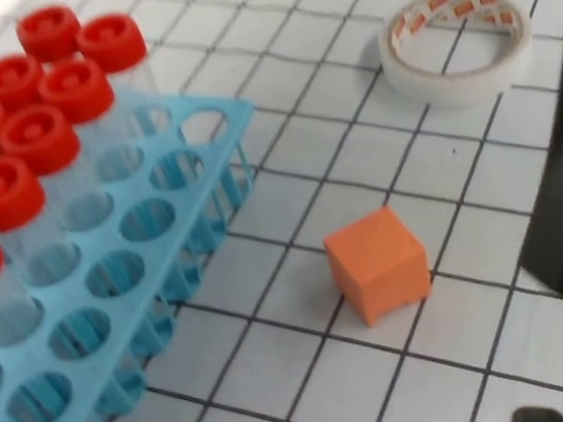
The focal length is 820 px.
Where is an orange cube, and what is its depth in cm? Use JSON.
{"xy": [377, 264], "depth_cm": 37.2}
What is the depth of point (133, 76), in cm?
39.7
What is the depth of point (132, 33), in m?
0.388
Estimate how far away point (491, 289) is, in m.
0.402
